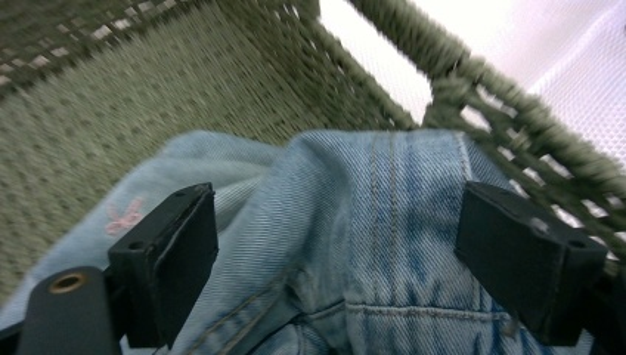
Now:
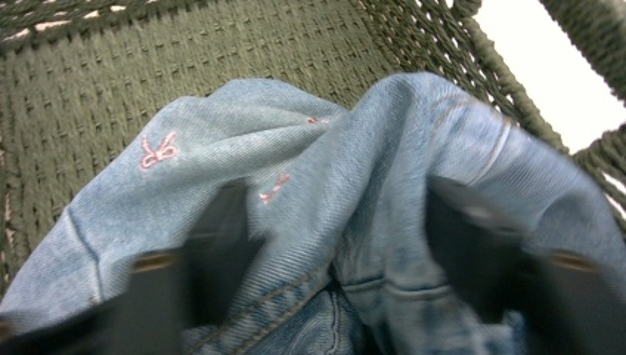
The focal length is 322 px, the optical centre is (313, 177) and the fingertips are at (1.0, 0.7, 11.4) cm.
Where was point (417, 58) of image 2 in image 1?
[296, 66]
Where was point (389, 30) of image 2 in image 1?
[268, 43]
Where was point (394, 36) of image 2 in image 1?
[275, 48]
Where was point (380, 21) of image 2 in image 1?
[259, 36]
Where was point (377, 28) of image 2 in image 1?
[263, 43]
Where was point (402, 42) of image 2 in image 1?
[281, 53]
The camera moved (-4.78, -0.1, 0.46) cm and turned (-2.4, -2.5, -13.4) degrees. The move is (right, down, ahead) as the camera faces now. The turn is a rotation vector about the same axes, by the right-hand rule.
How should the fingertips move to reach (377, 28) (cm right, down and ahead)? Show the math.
Match in image 1: (263, 43)
Lens distortion: small
With the camera's turn undone = (263, 43) rotated by (2.4, 2.5, 13.4) degrees = (311, 21)
Disparity in x = 311 - 377 = -66 px
Pixels from centre = 311 - 313 = -2 px
Depth = (focal length × move right - pixels from centre × move ahead) / disparity = (322 × (-4.78) - (-2) × 0.46) / (-66) = (-1539.16 - (-0.92)) / (-66) = -1538.24 / (-66) = 23.3 cm
Right of the camera = (x - centre x) × depth / focal length = (377 - 313) × 23.3 / 322 = 4.6 cm
Down from the camera = (y - centre y) × depth / focal length = (28 - 177) × 23.3 / 322 = -10.8 cm
Offset = (right, down, depth) - fingertips = (4.6, -10.8, 23.3) - (1.0, 0.7, 11.4) = (3.6, -11.5, 11.9) cm
If I closed now, would that point be between the fingertips? no
